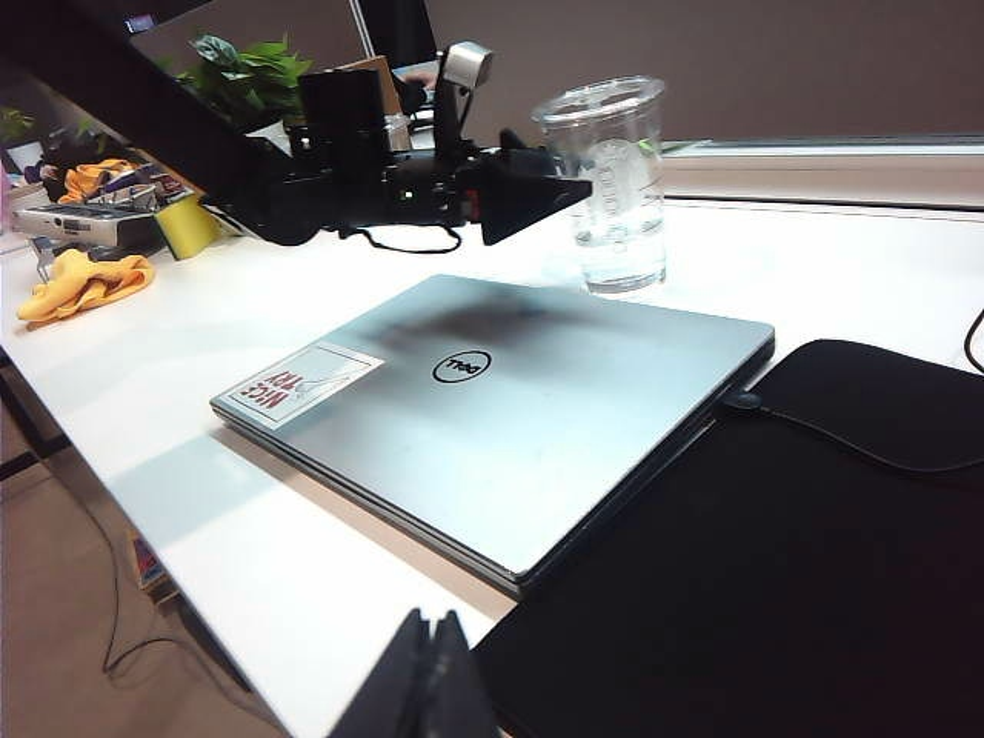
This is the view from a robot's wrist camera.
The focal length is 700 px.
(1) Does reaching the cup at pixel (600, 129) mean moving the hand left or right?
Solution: Right
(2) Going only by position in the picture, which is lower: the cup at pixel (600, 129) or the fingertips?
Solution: The fingertips
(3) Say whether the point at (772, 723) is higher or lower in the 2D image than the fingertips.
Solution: Lower
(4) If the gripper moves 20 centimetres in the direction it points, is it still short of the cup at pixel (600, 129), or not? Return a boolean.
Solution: True
